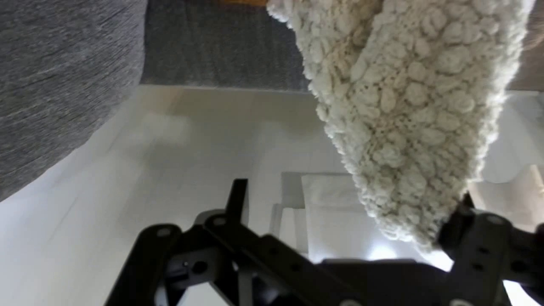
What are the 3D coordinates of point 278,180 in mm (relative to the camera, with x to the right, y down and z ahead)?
(13, 65, 767)

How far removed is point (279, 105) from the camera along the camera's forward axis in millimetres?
924

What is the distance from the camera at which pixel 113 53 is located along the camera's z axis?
32.8 cm

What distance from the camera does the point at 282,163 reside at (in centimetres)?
79.8

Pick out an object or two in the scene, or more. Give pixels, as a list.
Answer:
- blanket (408, 106)

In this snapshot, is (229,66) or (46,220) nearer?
(229,66)

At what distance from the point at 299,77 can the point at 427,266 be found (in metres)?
0.363

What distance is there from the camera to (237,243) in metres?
0.100

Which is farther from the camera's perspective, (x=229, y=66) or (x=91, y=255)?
(x=91, y=255)

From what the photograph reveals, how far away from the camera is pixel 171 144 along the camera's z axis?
0.831 m

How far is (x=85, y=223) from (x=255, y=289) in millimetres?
737

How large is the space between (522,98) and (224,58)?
119.9 centimetres

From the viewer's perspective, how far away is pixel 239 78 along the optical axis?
0.444 meters

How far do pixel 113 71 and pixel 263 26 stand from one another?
183 mm

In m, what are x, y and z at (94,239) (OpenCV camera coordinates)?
(-0.386, 0.185, 0.678)

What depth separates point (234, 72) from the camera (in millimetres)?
437

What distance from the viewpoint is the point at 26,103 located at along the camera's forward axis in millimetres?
273

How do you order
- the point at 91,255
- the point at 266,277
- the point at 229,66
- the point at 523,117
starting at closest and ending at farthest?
the point at 266,277 < the point at 229,66 < the point at 91,255 < the point at 523,117
